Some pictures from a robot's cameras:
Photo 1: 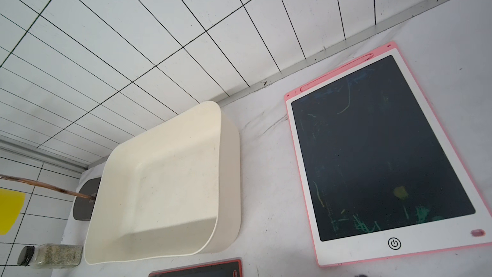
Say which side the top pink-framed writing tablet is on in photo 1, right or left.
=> Right.
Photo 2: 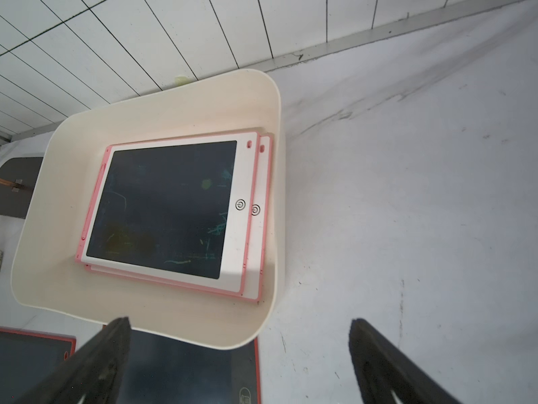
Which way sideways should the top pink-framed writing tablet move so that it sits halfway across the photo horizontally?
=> Right.
